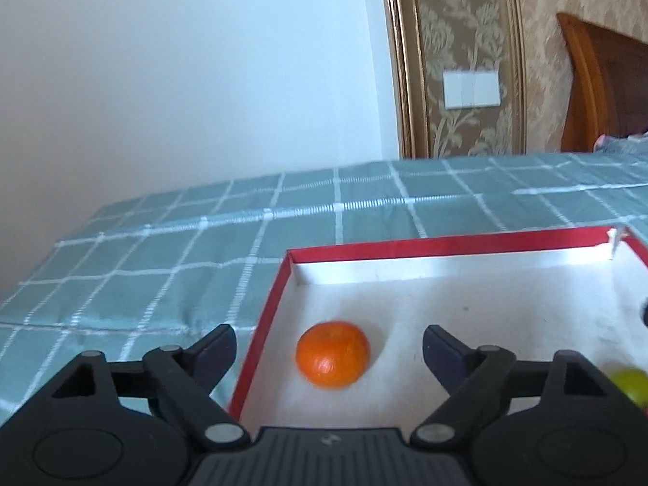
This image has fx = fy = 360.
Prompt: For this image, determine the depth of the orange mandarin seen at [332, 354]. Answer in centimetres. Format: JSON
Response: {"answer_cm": 19.4}

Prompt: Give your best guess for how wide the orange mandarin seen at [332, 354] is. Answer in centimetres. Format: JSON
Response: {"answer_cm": 4.5}

